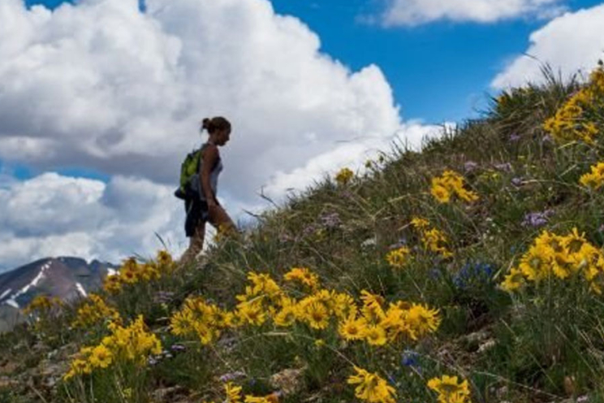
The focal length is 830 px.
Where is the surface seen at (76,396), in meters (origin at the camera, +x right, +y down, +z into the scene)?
(-1.72, 1.49, 6.30)

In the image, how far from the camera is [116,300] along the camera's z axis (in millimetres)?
9921

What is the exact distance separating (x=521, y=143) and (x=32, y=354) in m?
6.21

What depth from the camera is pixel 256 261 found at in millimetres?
8838

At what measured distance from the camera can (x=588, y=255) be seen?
12.4 ft

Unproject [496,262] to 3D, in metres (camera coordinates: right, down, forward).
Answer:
(1.30, 0.41, 5.58)

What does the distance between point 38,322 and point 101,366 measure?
6.44 metres

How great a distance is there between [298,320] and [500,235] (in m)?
2.02

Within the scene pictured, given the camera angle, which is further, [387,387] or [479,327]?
[479,327]

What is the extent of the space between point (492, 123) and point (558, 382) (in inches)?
313

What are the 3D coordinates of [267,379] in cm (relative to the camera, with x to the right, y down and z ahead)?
(-21, 108, 508)

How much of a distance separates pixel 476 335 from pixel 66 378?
254cm

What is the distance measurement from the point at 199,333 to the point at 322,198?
5.67m

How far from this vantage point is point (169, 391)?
606cm

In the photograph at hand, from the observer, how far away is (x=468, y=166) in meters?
8.95

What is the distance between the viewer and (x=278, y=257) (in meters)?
8.68

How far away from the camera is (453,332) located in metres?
5.06

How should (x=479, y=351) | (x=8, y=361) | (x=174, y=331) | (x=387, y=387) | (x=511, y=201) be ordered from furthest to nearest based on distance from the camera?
(x=8, y=361)
(x=511, y=201)
(x=174, y=331)
(x=479, y=351)
(x=387, y=387)

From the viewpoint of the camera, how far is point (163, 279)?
9888mm

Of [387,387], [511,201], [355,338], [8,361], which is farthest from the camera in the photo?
[8,361]

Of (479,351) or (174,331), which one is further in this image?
(174,331)

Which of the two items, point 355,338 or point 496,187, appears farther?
point 496,187

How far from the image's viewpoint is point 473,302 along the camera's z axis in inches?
213
